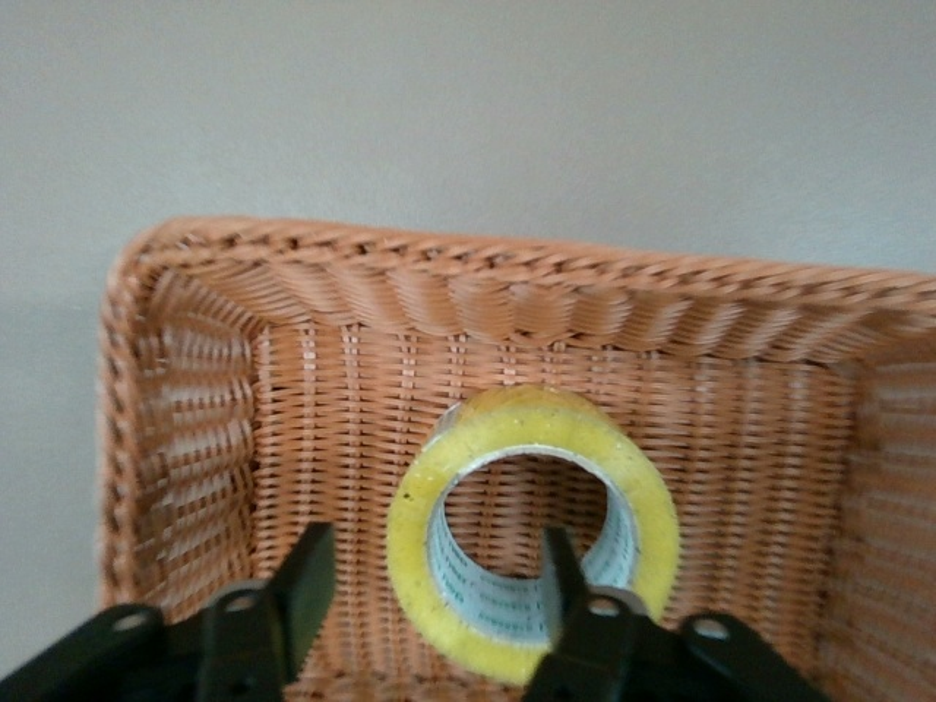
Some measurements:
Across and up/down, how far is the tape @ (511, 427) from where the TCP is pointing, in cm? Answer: 2 centimeters right; 3 centimeters up
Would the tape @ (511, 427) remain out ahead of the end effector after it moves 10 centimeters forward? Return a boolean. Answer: False
